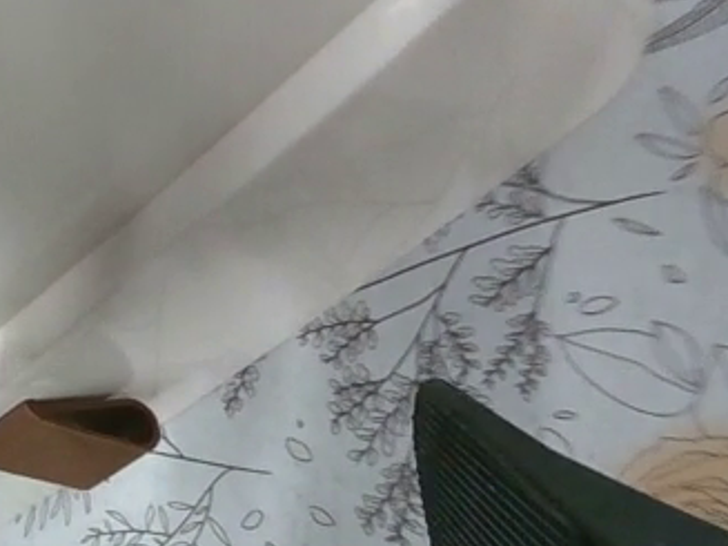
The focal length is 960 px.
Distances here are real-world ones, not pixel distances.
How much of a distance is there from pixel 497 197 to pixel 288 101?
0.076m

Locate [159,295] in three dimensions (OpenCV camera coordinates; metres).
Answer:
(-0.035, 0.004, 0.158)

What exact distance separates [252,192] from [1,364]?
5.2cm

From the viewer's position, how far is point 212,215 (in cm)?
14.3

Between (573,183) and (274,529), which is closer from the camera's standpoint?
(573,183)

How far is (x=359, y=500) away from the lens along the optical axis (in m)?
0.208

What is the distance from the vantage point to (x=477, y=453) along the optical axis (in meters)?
0.117

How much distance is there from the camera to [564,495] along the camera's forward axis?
9.8cm

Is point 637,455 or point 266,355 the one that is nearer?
point 637,455

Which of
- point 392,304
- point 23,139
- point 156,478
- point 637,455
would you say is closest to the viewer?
point 23,139

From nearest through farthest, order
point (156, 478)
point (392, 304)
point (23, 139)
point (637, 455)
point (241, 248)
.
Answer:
point (23, 139) < point (241, 248) < point (637, 455) < point (392, 304) < point (156, 478)

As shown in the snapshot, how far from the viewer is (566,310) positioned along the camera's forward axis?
7.54 inches

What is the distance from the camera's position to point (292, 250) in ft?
0.567

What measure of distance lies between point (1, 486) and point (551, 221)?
0.538 feet

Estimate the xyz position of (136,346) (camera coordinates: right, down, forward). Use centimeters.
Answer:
(-4.2, 1.4, 17.3)

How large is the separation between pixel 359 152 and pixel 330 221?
0.022 meters

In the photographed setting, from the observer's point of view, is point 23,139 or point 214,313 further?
point 214,313

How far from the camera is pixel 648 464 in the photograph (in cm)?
18.4

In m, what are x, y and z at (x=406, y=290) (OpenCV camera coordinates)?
(0.008, 0.004, 0.205)

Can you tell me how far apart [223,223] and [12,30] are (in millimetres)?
57

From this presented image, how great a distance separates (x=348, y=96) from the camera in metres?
0.133

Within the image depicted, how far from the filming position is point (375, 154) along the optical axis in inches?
6.09

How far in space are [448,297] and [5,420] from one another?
0.091 meters
